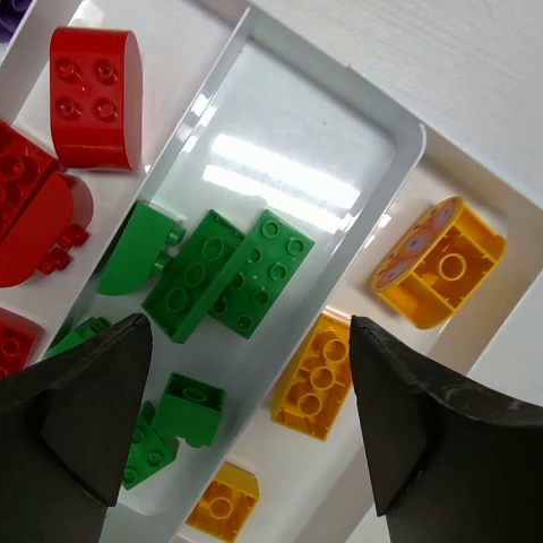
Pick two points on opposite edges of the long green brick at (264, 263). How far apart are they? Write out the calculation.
Physical size ≈ 6.1 cm
Endpoints: (224, 323), (290, 226)
Size in pixels = √((290 − 224)² + (323 − 226)²) = 117 px
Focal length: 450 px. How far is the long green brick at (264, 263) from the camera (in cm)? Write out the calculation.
Depth = focal length × physical size ÷ size in pixels = 450 × 6.1 ÷ 117 = 23.5 cm
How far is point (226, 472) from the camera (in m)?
0.247
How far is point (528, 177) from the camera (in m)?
0.251
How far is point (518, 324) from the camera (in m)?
0.263
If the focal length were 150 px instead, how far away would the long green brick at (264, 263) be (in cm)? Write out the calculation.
Depth = focal length × physical size ÷ size in pixels = 150 × 6.1 ÷ 117 = 7.8 cm
